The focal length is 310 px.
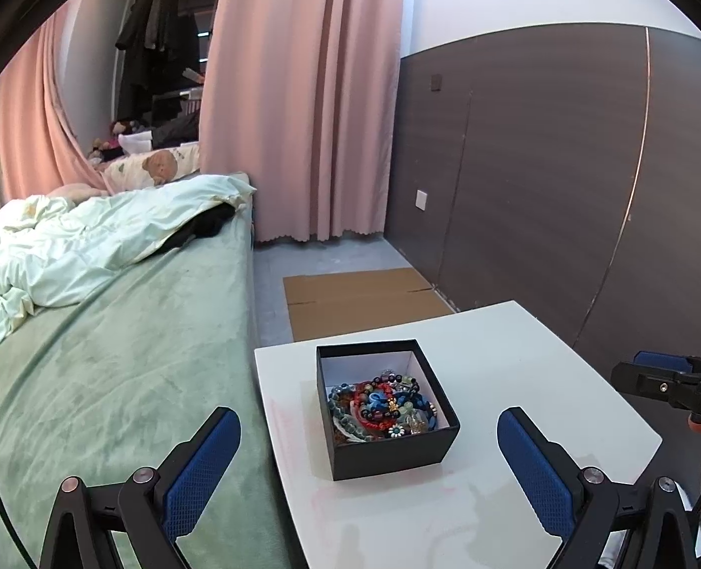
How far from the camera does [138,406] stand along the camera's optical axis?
26.2 cm

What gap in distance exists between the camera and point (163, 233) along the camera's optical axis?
620 millimetres

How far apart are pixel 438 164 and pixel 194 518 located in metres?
1.434

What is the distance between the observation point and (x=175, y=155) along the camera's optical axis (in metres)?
1.393

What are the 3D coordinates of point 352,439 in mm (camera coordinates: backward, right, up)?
(-235, 1, -130)

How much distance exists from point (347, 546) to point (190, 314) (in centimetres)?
38.2

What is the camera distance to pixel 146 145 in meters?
1.395

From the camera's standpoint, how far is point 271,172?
4.991 feet

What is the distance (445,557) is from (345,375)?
0.206m

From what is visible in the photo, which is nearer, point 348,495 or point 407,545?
point 407,545

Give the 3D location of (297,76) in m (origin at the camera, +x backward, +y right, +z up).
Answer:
(-1.287, -0.279, 1.062)

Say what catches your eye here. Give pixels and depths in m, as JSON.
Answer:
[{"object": "white table", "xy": [490, 512], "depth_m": 0.189}, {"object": "flattened cardboard sheet", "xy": [360, 297], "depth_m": 1.327}, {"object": "black box", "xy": [387, 412], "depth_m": 0.249}, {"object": "green bed", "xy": [105, 372], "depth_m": 0.296}, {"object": "pink curtain", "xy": [305, 107], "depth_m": 1.368}]

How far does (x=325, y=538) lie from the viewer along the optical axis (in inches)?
6.86

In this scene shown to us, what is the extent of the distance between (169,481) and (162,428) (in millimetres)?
253

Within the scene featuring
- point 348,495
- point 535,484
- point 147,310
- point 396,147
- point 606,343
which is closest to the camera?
point 535,484

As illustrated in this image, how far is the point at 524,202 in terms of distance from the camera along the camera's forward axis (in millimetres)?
836

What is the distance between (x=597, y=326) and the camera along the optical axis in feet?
1.978

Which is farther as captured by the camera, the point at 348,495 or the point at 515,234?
the point at 515,234
